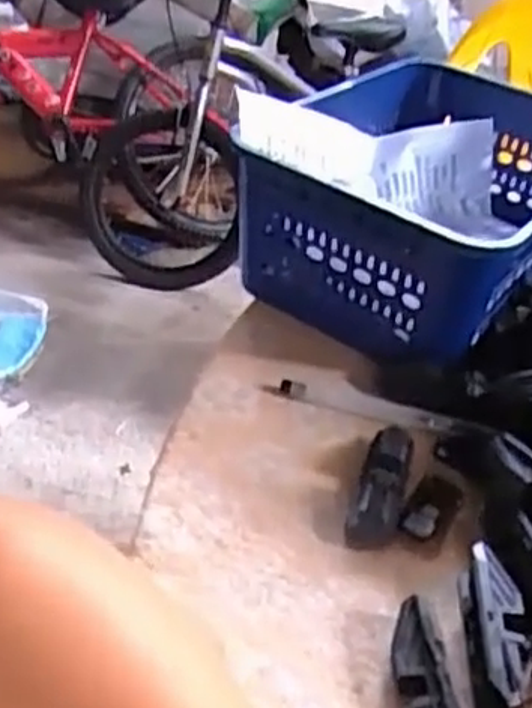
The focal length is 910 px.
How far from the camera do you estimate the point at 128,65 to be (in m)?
1.927

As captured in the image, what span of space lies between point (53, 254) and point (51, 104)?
1.043 feet

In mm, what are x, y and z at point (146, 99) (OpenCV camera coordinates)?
(-260, -552, 1936)

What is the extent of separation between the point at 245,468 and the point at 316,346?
0.113 m

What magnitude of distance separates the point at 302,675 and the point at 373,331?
0.211 m

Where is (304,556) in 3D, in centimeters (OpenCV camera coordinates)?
(1.6, 8.6, 39.3)

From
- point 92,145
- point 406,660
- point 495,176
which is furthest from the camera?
point 92,145

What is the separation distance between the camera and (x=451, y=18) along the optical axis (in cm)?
269.2

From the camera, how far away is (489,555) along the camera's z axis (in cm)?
38.6

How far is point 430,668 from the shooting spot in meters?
0.338

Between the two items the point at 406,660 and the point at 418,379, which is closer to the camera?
the point at 406,660

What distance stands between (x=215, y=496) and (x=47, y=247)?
65.31 inches

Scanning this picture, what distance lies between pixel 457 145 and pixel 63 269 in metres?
1.366

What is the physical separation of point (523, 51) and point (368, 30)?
2.188ft

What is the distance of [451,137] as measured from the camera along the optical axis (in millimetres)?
644

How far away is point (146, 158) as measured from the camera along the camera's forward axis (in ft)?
6.551

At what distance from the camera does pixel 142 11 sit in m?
1.997

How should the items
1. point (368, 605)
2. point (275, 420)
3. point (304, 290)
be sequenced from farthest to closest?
point (304, 290) → point (275, 420) → point (368, 605)

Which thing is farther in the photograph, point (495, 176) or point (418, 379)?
point (495, 176)

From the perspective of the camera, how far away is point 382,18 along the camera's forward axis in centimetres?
219.1

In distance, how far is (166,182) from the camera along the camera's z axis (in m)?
1.938

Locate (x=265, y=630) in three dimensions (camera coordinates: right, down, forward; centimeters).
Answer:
(-0.1, 10.8, 36.3)

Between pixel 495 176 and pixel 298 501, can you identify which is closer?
pixel 298 501
